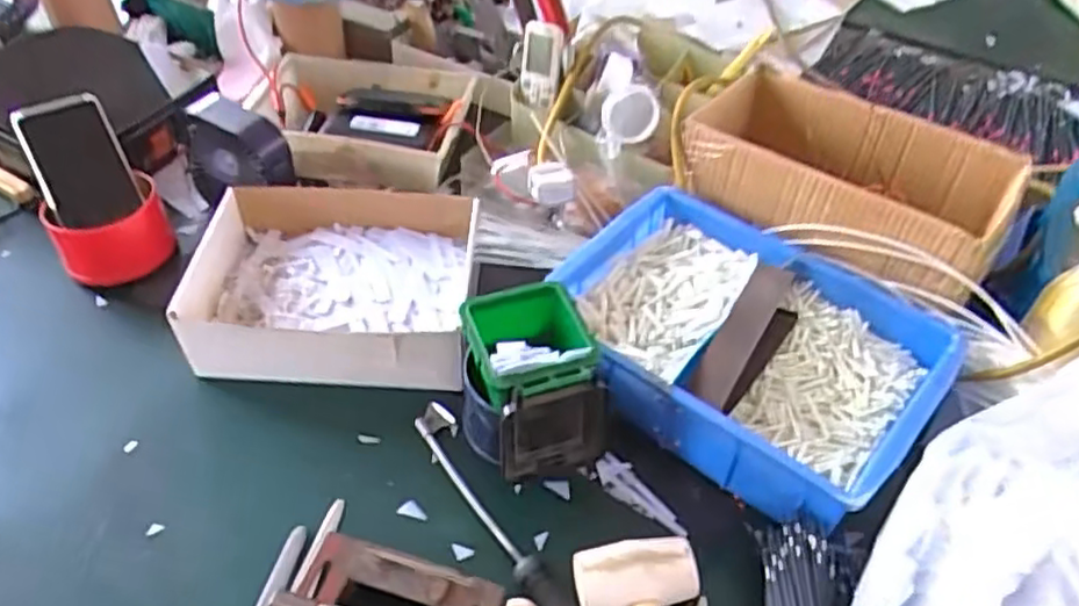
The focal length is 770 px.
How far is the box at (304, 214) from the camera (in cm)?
69.6
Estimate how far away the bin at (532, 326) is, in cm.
56.6
